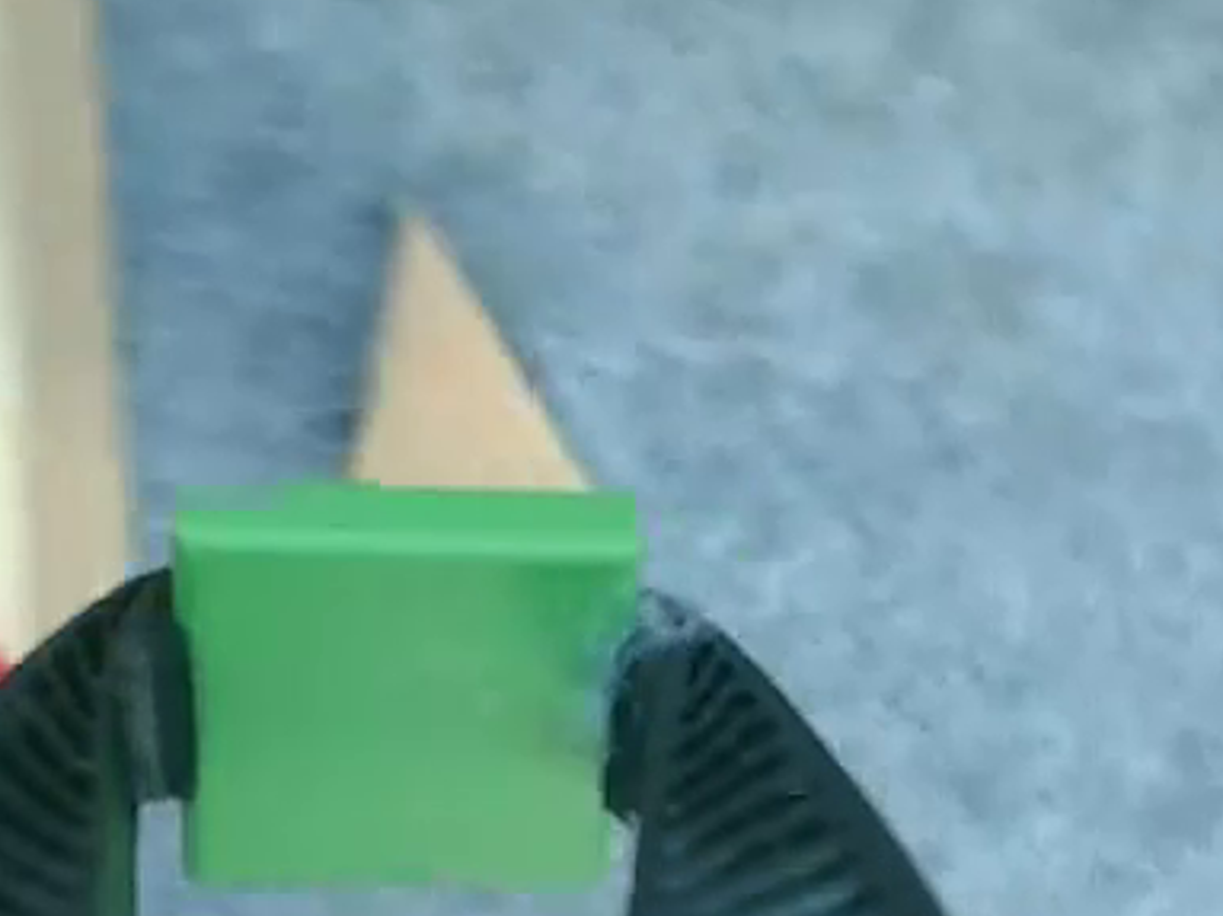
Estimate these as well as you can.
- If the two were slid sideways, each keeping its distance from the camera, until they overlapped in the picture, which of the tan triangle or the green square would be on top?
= the green square
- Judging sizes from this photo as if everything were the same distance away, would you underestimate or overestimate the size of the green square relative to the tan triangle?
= overestimate
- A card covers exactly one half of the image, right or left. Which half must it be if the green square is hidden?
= left
